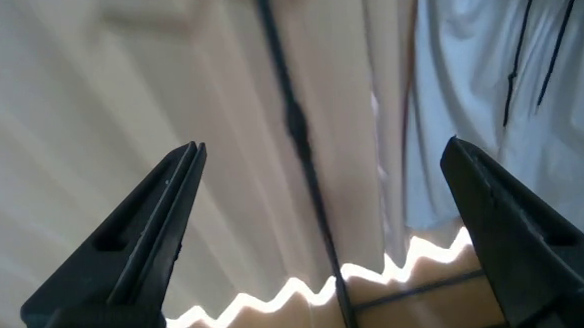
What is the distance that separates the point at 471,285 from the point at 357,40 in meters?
0.89

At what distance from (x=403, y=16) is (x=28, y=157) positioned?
773 mm

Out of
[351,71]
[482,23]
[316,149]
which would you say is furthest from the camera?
[316,149]

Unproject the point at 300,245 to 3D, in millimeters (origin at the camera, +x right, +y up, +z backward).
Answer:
(24, -241, -973)

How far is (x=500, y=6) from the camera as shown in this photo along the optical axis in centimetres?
46.7

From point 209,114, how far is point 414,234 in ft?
2.50

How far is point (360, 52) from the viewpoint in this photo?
0.59 m

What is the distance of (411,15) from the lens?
59.6cm

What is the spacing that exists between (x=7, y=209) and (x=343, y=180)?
774mm

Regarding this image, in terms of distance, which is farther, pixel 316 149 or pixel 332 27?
pixel 316 149

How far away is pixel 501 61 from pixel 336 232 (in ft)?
2.20

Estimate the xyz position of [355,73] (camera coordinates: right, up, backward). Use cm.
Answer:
(12.1, 17.4, -62.6)

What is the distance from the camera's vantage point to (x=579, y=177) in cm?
49.8

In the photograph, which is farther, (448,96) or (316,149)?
(316,149)

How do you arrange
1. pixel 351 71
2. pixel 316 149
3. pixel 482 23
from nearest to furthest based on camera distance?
pixel 482 23, pixel 351 71, pixel 316 149

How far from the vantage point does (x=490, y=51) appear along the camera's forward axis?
51.8cm

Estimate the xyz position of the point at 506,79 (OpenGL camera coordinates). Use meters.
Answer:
(0.342, 0.135, -0.512)

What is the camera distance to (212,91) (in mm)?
646

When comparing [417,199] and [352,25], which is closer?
[352,25]

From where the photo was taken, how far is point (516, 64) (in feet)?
1.58

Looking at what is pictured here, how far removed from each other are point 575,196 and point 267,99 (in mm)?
557

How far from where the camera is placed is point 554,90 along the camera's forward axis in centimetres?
46.3

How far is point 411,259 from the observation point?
1147 millimetres
